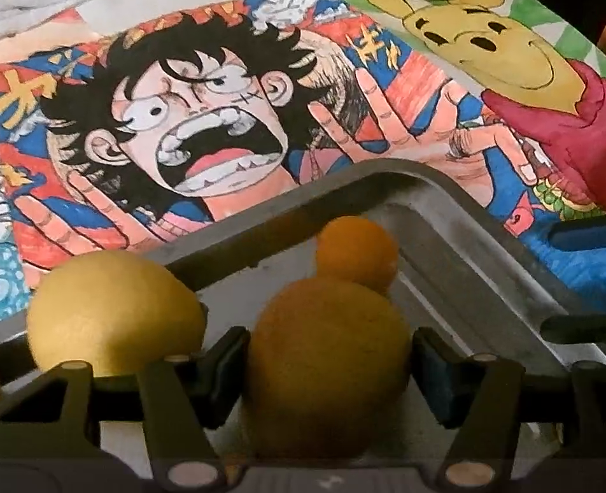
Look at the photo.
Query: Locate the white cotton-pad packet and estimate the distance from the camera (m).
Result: Not found
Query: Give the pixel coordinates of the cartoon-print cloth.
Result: x=200, y=138
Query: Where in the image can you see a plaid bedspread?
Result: Not in view
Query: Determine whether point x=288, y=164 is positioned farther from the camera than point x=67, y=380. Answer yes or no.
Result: Yes
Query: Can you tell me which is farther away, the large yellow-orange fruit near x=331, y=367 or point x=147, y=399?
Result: large yellow-orange fruit near x=331, y=367
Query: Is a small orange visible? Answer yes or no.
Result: Yes
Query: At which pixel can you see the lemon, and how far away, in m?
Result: x=114, y=313, 0.14 m
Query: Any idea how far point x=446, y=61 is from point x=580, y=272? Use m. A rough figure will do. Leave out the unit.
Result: 0.18
